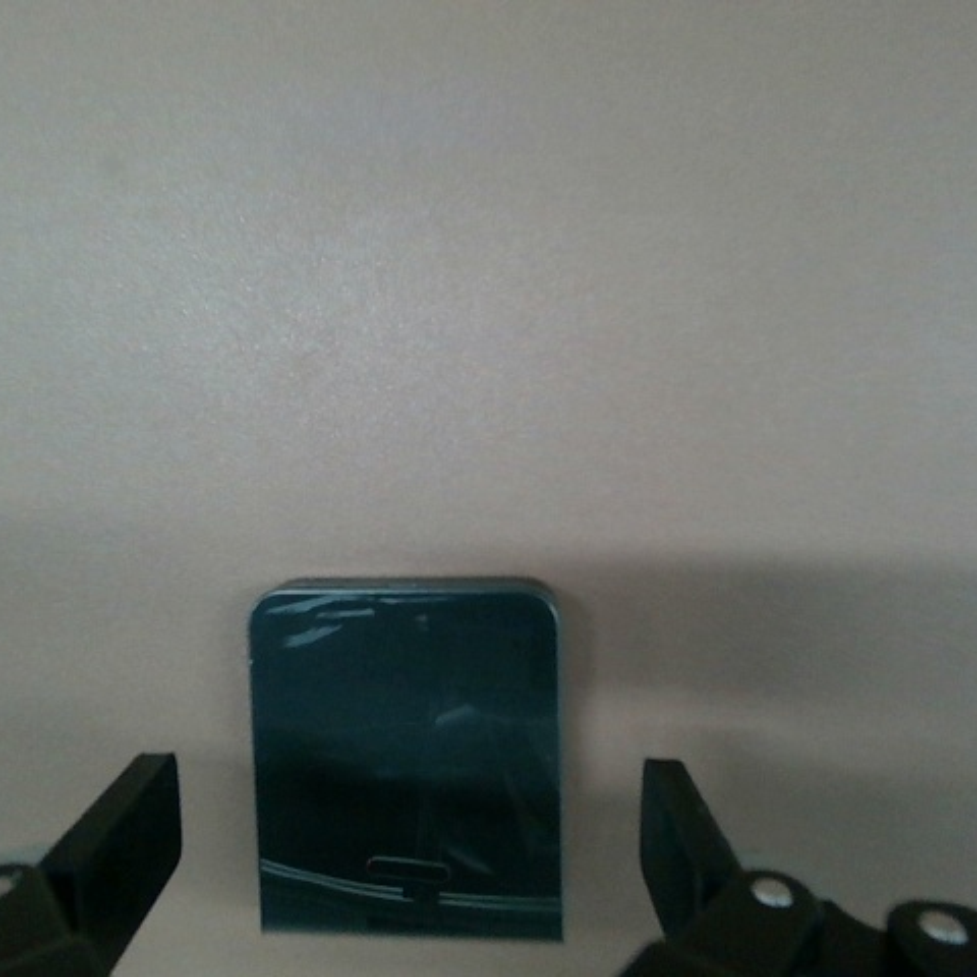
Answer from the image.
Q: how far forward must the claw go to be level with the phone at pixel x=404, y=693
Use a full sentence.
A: The fingertips would come level with the phone at pixel x=404, y=693 after a forward move of 16 mm.
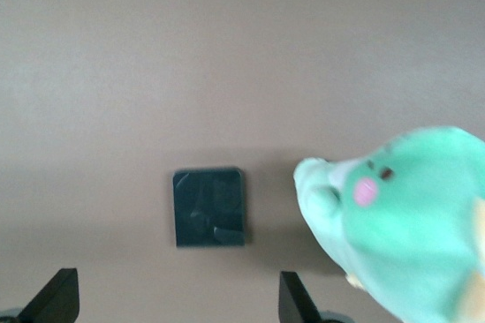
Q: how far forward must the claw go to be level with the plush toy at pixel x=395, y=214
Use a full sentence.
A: The fingertips would come level with the plush toy at pixel x=395, y=214 after a forward move of 34 mm.
